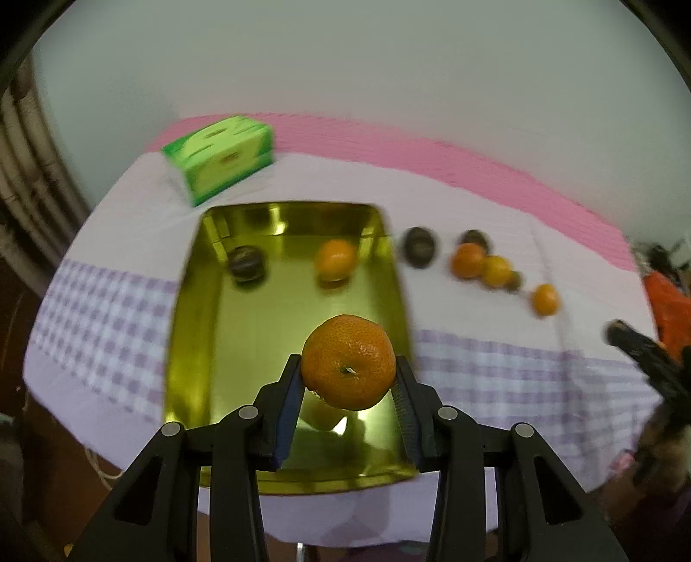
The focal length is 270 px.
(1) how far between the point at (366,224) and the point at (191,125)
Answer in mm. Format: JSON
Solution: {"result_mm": 461}
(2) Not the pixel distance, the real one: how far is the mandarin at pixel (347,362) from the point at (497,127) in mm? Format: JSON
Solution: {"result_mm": 532}
